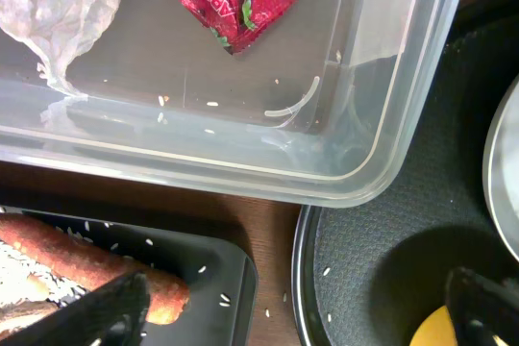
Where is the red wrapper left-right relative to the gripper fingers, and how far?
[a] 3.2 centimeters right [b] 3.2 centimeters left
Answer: [b]
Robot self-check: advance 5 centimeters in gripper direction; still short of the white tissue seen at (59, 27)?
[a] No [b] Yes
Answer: [b]
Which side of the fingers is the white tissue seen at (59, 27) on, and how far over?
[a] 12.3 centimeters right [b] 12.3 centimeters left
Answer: [b]
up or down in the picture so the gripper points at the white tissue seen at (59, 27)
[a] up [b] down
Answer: [a]
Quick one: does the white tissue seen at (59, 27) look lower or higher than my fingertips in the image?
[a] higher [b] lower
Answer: [a]
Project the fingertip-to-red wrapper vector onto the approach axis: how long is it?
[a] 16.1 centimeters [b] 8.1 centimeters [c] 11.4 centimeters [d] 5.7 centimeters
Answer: [c]
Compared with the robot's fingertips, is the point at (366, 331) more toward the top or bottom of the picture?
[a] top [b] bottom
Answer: [b]
